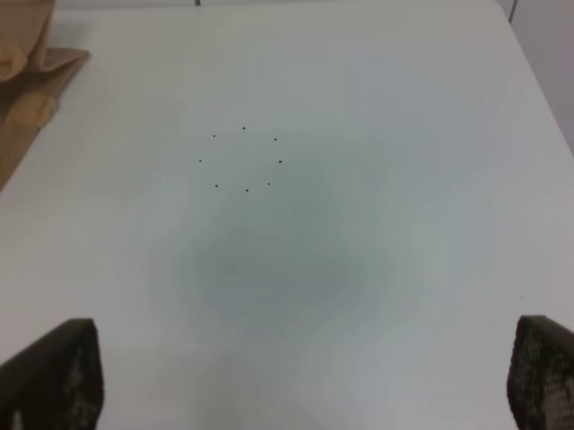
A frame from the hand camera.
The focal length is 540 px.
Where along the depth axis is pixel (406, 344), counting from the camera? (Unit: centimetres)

39.9 cm

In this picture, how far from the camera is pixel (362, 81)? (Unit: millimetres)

597 mm

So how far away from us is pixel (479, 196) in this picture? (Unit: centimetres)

49.1 cm

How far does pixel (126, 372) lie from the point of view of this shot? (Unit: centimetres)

38.5 cm

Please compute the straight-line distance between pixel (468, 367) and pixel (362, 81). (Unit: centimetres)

33.1 cm

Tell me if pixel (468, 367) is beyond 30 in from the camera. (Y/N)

N

